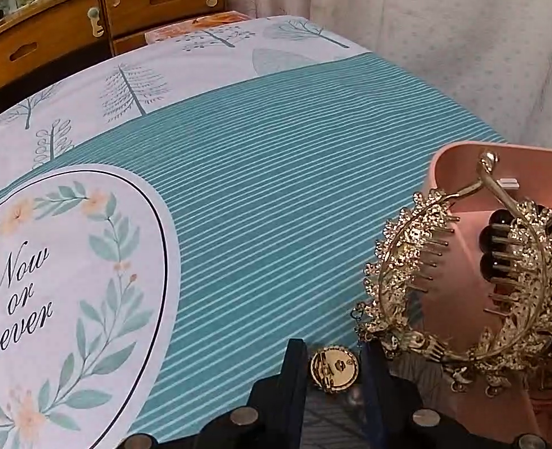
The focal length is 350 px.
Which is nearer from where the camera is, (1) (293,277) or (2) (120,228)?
(1) (293,277)

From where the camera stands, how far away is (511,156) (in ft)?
0.460

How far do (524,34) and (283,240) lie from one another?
0.343 metres

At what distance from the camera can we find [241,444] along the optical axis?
0.213 ft

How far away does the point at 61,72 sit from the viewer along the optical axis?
2.526ft

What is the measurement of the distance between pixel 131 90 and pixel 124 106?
2.8cm

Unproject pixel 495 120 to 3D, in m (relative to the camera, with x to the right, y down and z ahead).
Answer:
(0.261, -0.137, 0.351)

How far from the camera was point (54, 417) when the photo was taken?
0.109 metres

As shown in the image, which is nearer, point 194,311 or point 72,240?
point 194,311

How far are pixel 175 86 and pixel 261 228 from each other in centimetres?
18.3

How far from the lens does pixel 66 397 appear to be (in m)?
0.116

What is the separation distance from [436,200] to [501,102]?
0.339 metres

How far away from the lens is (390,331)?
0.334 feet

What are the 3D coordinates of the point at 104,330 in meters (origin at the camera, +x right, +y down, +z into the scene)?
(-0.078, 0.044, 0.136)

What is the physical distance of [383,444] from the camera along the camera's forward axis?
6.2 cm

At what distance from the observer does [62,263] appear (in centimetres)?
16.2

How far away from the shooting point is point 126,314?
141 mm

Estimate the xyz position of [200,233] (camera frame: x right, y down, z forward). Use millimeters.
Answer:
(-37, 4, 169)

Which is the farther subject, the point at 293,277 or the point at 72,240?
the point at 72,240

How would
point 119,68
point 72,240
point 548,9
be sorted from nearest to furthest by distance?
point 72,240, point 548,9, point 119,68

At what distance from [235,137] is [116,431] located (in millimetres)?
179

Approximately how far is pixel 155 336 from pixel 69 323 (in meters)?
0.048

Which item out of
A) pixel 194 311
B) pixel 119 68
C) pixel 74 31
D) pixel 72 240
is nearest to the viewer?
pixel 194 311
